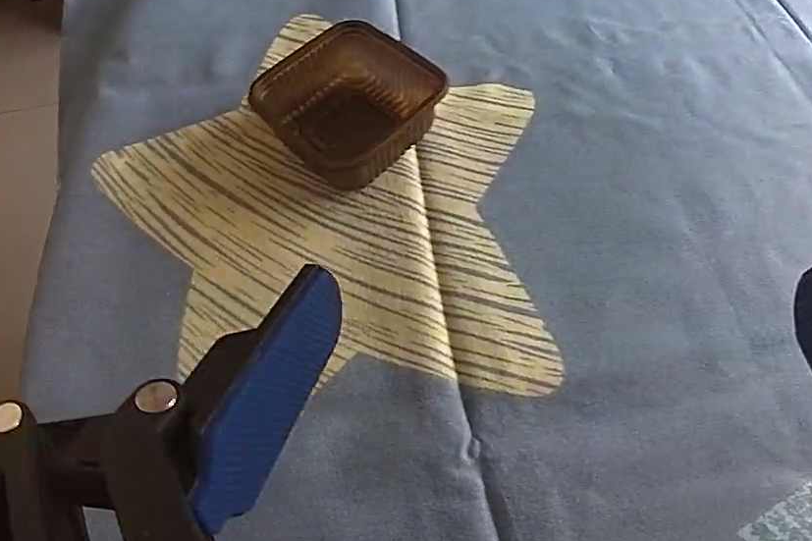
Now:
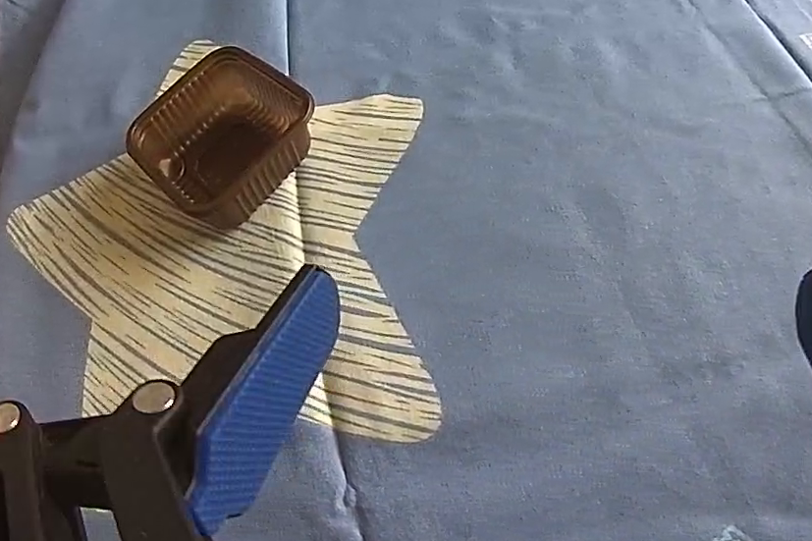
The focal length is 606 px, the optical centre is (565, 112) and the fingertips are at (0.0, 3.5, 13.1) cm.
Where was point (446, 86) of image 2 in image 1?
[554, 83]
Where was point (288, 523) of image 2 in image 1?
[410, 475]
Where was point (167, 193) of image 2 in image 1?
[287, 151]
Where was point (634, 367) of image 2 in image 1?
[729, 338]
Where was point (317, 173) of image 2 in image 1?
[438, 148]
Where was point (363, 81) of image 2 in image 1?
[477, 70]
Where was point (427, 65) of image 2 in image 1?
[535, 62]
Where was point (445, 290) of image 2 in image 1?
[564, 261]
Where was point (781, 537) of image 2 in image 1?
out of view
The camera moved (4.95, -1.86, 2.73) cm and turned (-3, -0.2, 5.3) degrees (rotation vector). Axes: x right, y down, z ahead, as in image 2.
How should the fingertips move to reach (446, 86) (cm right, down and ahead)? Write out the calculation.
Match in image 1: (554, 83)
Lens distortion: small
Corrected for the turn = (554, 83) rotated by (3, 0.2, -5.3) degrees = (552, 52)
Parallax in x = 552 − 446 = 106 px
Pixels from centre = 552 − 565 = -13 px
Depth = (focal length × move right − pixels from centre × move ahead) / parallax = (606 × 4.95 − (-13) × 2.73) / 106 = (2999.7 − (-35.49)) / 106 = 3035.19 / 106 = 28.6 cm
Right of the camera = (x − centre x) × depth / focal length = (446 − 565) × 28.6 / 606 = -5.6 cm
Down from the camera = (y − centre y) × depth / focal length = (86 − 112) × 28.6 / 606 = -1.2 cm
From the fingertips = (right, down, depth) − fingertips = (-5.6, -1.2, 28.6) − (0.0, 3.5, 13.1) = (-5.6, -4.7, 15.5) cm
Would closing now pinch that exact spot? no
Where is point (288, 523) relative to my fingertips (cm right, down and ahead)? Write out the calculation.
Match in image 1: (410, 475)
Lens distortion: too large to triangulate
Depth by eye ≈ 14.5 cm
Right of the camera ≈ -8.9 cm
Down from the camera ≈ 13.2 cm
From the fingertips = (right, down, depth) − fingertips = (-8.9, 13.2, 14.5) − (0.0, 3.5, 13.1) = (-8.9, 9.7, 1.4) cm
Would closing now pinch that exact spot? no
